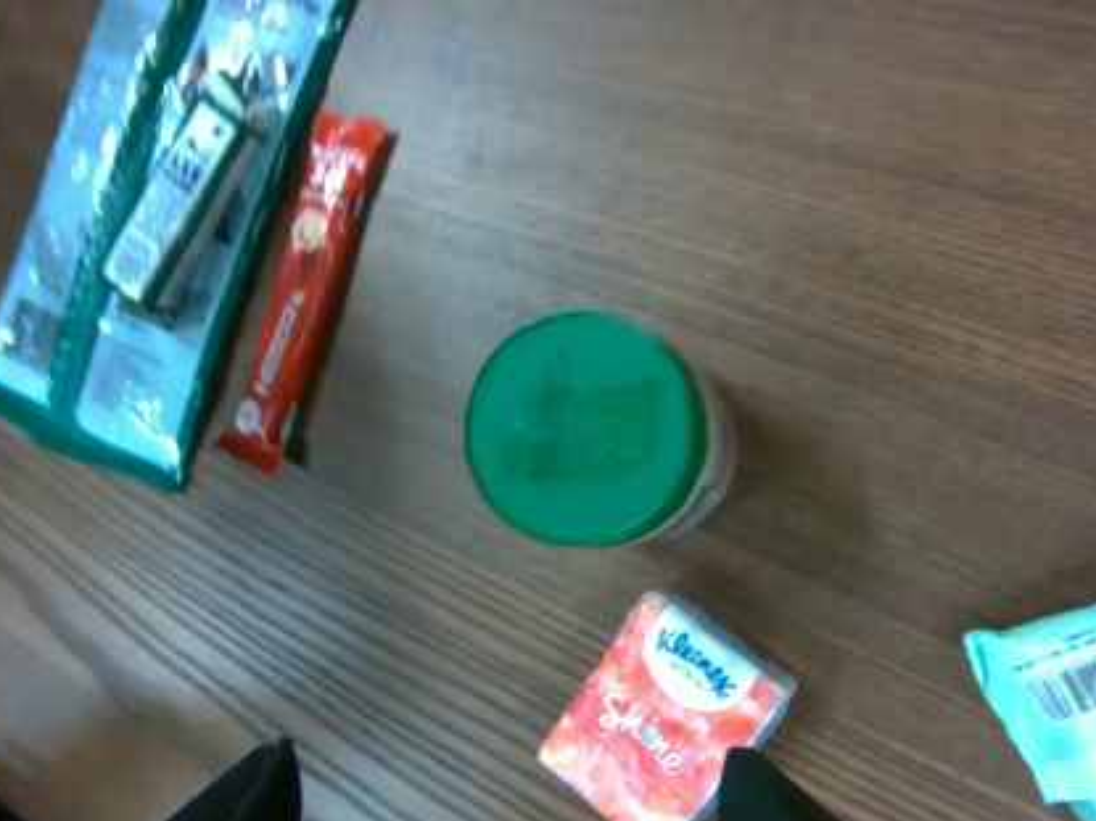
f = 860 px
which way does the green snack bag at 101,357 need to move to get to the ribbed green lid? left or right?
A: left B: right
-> B: right
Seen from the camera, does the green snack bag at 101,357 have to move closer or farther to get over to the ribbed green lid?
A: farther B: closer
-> B: closer
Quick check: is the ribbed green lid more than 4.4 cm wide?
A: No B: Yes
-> B: Yes
